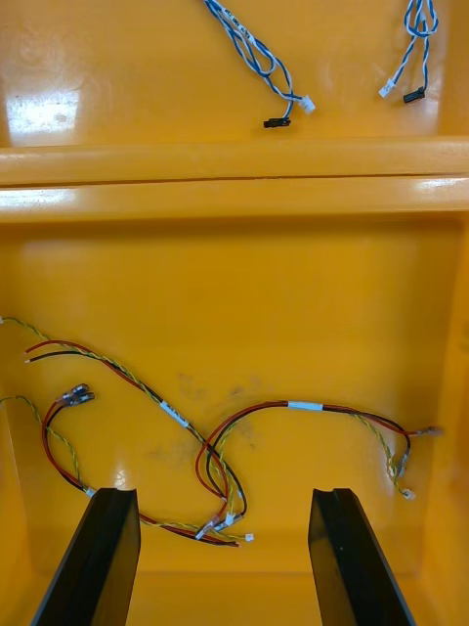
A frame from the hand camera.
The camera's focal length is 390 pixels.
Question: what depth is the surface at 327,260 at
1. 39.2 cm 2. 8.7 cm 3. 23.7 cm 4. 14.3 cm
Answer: 3.

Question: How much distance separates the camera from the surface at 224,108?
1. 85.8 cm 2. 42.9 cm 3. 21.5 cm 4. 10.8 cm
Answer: 3.

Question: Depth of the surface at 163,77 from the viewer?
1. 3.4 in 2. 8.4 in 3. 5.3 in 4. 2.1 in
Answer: 2.

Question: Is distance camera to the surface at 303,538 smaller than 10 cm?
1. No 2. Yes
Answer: 1.

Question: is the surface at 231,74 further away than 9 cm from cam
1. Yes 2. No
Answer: 1.

